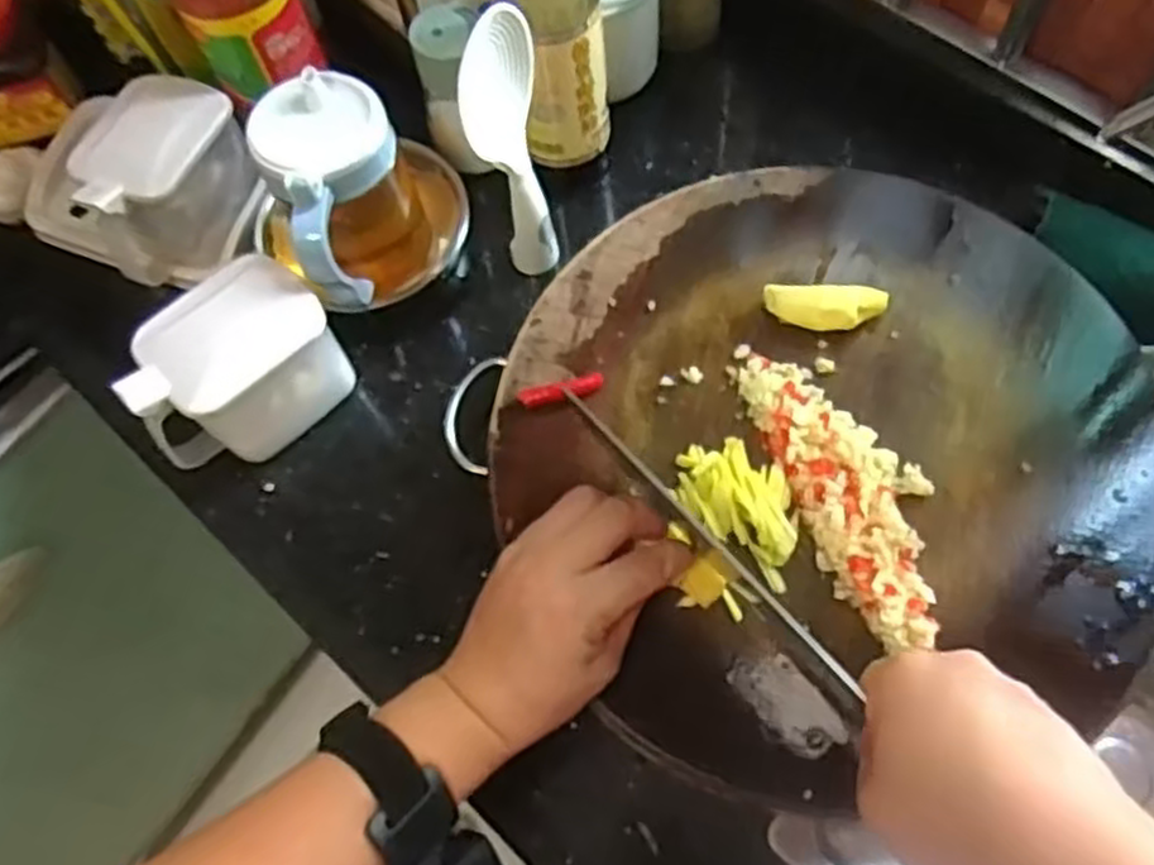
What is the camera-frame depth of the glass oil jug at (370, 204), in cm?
56.6
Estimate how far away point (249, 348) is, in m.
0.50
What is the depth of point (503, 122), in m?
0.53
